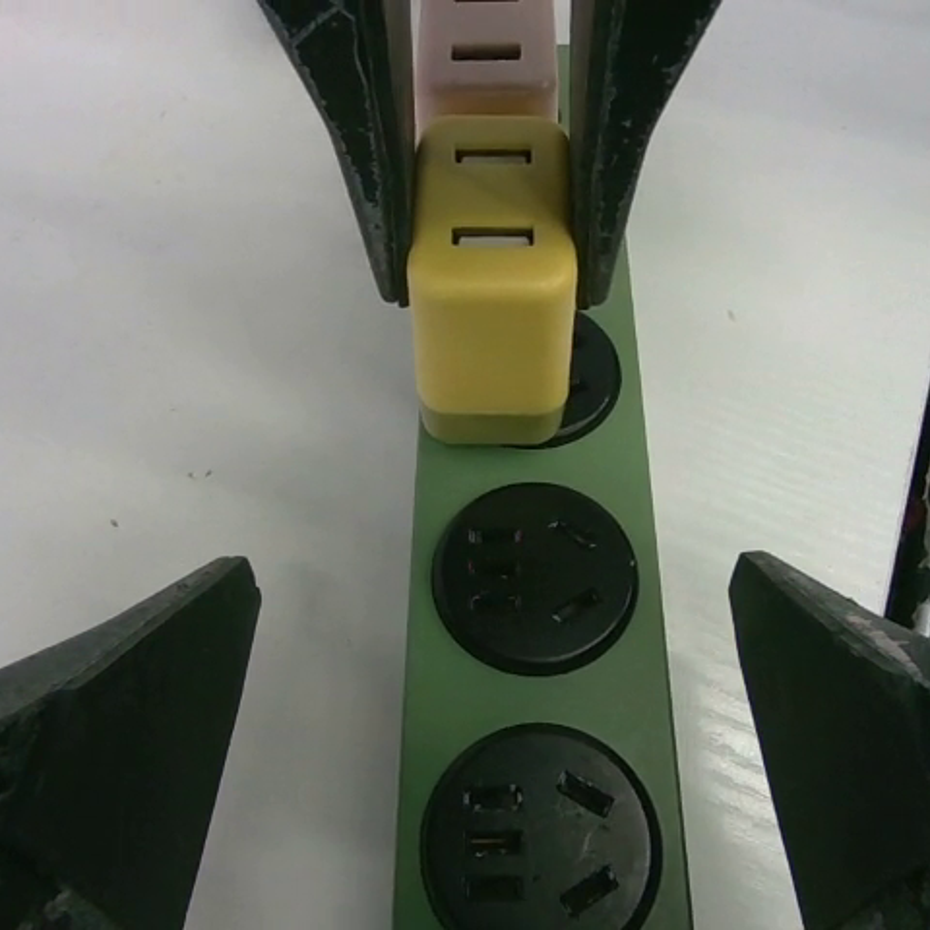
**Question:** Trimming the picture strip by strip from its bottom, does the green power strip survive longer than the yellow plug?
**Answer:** No.

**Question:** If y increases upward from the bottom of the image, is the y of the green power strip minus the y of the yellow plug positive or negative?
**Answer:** Negative.

